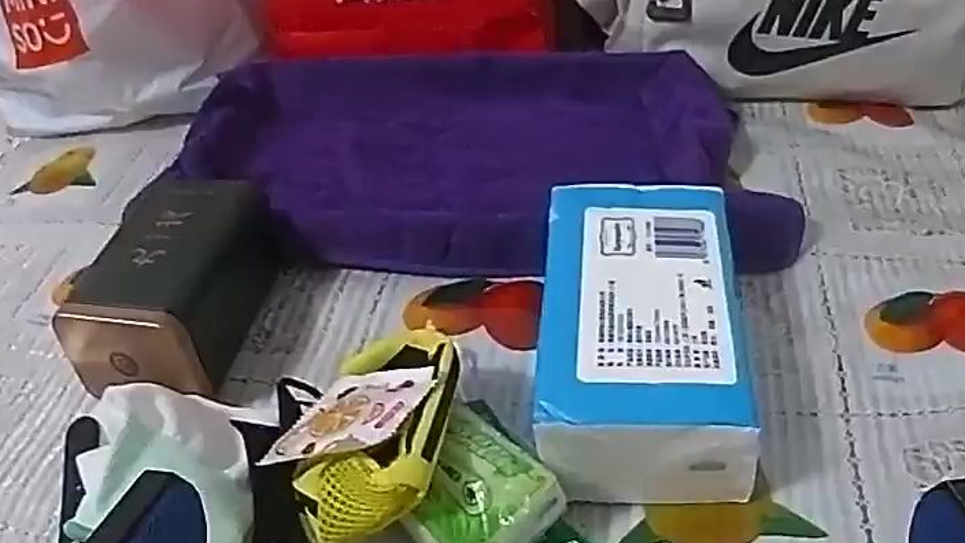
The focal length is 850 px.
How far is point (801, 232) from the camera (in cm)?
46.7
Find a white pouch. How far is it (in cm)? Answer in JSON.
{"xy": [103, 15], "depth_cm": 54.6}
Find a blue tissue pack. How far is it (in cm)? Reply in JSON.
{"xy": [644, 375], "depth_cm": 33.0}
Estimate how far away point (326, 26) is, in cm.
63.7
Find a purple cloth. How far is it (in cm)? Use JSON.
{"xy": [400, 165], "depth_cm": 56.4}
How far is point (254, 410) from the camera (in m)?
0.384
